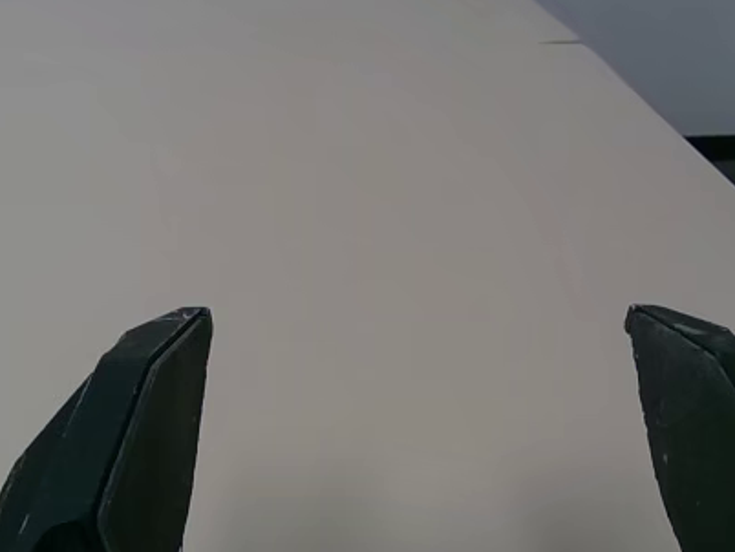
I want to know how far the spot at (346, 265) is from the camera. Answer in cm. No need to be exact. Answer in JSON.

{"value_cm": 27}

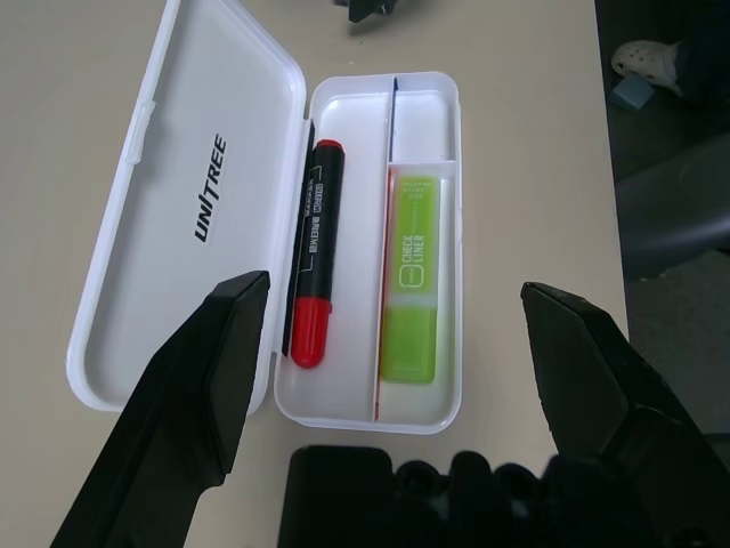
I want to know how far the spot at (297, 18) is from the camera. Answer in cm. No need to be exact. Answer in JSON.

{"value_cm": 31}

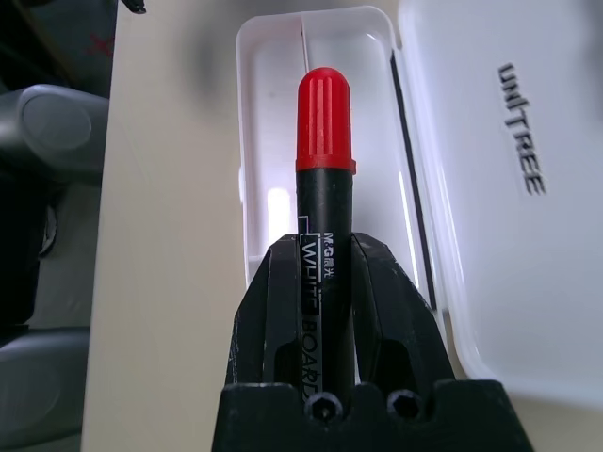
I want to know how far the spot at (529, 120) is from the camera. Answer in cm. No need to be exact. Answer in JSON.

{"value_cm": 13}

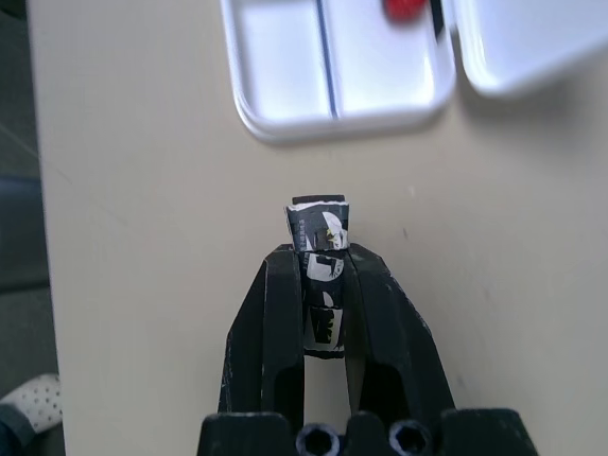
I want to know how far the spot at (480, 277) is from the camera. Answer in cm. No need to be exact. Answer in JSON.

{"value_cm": 18}

